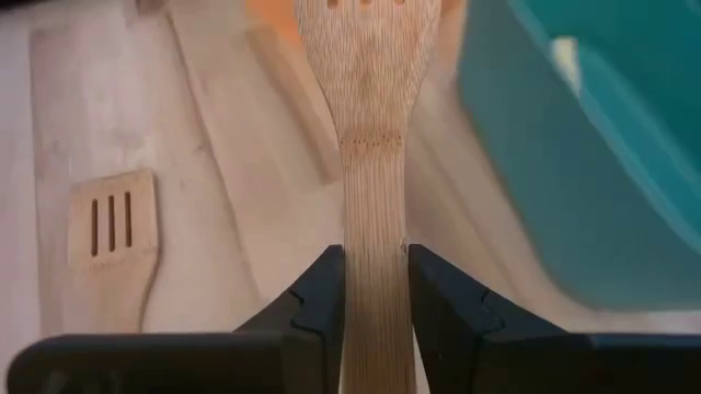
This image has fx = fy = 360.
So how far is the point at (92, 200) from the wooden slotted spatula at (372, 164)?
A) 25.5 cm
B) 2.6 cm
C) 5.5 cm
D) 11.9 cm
A
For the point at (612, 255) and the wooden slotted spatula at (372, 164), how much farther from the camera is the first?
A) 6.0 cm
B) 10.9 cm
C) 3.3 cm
A
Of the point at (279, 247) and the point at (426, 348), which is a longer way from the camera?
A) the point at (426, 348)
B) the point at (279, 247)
B
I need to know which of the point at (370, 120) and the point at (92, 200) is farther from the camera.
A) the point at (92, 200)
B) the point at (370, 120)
A
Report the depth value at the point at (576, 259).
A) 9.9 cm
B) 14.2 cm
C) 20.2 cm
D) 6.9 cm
C
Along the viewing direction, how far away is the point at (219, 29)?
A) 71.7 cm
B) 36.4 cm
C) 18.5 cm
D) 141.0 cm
B
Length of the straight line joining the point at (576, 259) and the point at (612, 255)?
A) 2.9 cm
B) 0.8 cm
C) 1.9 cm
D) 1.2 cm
A
